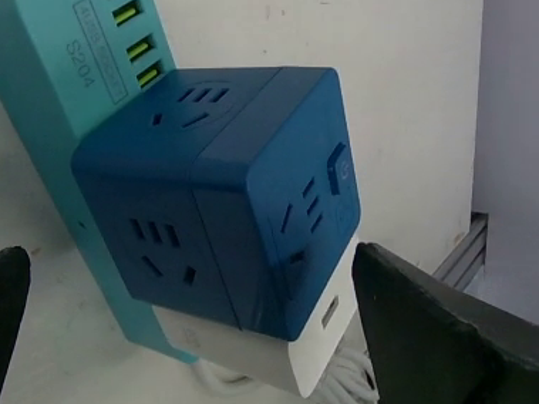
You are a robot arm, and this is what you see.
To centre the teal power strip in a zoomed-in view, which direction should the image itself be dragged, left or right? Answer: right
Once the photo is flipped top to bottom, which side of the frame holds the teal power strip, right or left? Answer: left
